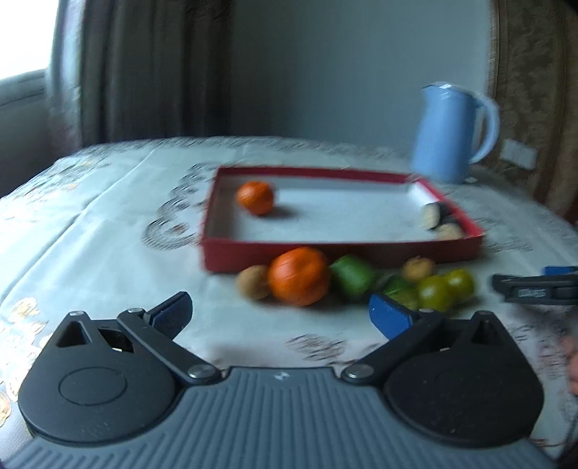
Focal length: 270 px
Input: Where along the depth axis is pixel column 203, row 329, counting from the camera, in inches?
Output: 6.7
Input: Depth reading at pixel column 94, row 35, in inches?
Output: 19.3
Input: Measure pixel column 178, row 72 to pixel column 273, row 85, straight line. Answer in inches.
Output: 19.0
